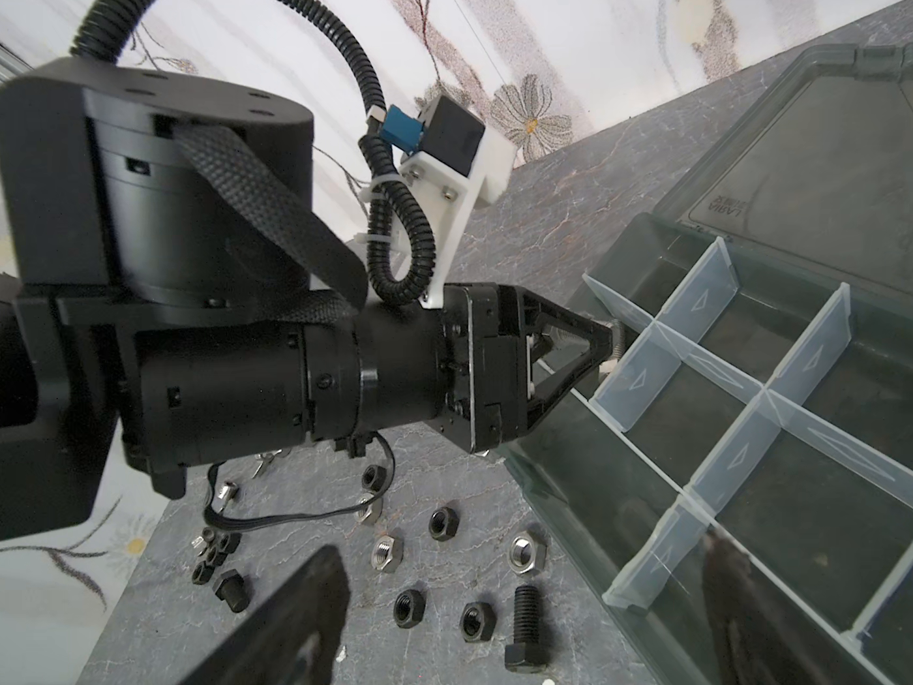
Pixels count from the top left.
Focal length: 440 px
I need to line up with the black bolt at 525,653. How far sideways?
4 mm right
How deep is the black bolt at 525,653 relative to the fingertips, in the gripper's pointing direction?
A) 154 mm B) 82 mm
B
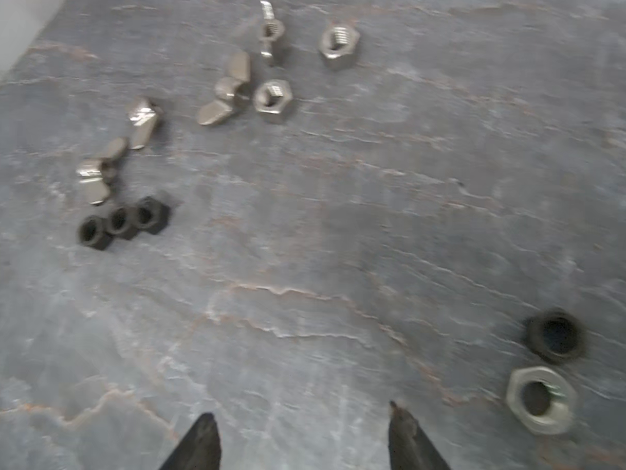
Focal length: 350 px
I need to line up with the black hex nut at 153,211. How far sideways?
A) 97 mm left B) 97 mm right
A
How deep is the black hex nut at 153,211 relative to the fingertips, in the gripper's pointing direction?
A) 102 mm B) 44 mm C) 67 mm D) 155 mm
D
